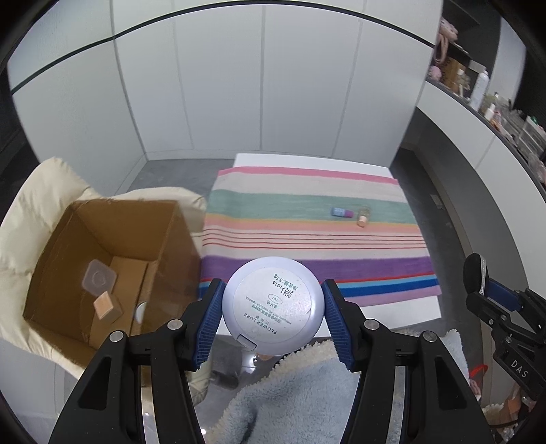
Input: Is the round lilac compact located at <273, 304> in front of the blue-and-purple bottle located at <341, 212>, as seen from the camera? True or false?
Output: True
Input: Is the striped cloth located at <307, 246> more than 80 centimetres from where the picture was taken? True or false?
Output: False
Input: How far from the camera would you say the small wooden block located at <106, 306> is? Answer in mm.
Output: Roughly 339 millimetres.
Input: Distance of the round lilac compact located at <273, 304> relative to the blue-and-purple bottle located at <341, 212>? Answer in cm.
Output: It's about 45.3 centimetres.
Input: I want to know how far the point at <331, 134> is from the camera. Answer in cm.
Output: Estimated at 115.9 centimetres.
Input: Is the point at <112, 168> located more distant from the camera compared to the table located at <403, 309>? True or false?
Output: True
